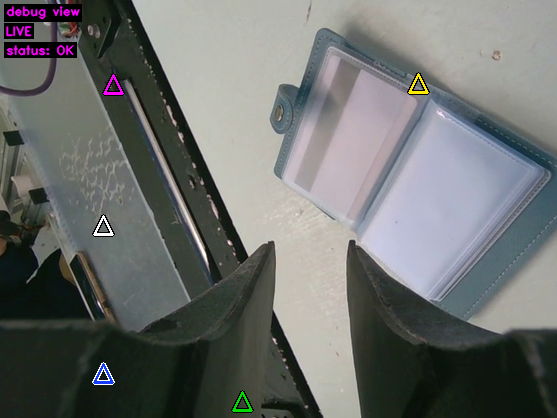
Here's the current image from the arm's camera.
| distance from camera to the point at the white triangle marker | 57.8 cm |
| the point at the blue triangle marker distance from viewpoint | 3.5 cm |
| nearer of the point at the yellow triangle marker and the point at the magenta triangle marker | the point at the yellow triangle marker |
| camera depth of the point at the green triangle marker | 8.0 cm |
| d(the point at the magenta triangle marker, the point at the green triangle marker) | 42.0 cm |
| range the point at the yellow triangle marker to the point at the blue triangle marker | 19.2 cm |
